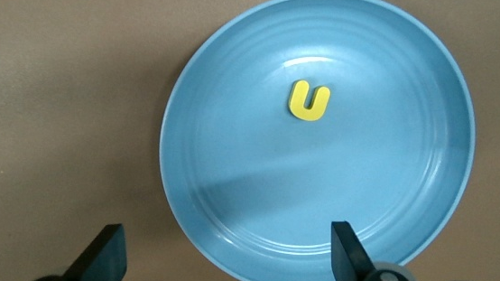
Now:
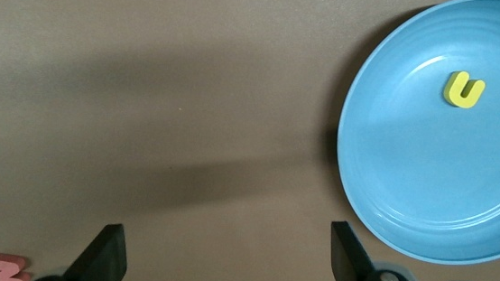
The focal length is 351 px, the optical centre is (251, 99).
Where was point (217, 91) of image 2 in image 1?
[37, 146]
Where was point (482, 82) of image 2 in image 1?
[327, 90]
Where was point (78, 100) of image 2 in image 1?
out of view
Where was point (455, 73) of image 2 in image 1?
[295, 83]
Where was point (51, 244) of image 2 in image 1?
out of view
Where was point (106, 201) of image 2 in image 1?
out of view
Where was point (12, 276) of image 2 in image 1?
out of view
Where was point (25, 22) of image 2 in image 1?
out of view
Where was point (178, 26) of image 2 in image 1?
out of view
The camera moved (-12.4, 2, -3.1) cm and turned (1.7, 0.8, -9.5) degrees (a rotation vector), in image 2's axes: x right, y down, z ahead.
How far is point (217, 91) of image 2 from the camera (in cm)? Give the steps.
Same point in image 1: (37, 146)
Lens distortion: small
Without the rotation = (37, 146) rotated by (-1.7, -0.8, 9.5) degrees = (24, 120)
Shift in x = 24 − 217 = -193 px
Pixels from centre = 24 − 251 = -227 px
Depth = (focal length × move right − pixels from centre × move ahead) ÷ shift = (351 × (-12.4) − (-227) × (-3.1)) ÷ (-193) = (-4352.4 − 703.7) ÷ (-193) = -5056.1 ÷ (-193) = 26.2 cm
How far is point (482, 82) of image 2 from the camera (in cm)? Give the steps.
Same point in image 1: (327, 90)
Lens distortion: small
Without the rotation = (327, 90) rotated by (-1.7, -0.8, 9.5) degrees = (322, 113)
Shift in x = 322 − 482 = -160 px
Pixels from centre = 322 − 251 = 71 px
Depth = (focal length × move right − pixels from centre × move ahead) ÷ shift = (351 × (-12.4) − 71 × (-3.1)) ÷ (-160) = (-4352.4 − (-220.1)) ÷ (-160) = -4132.3 ÷ (-160) = 25.8 cm
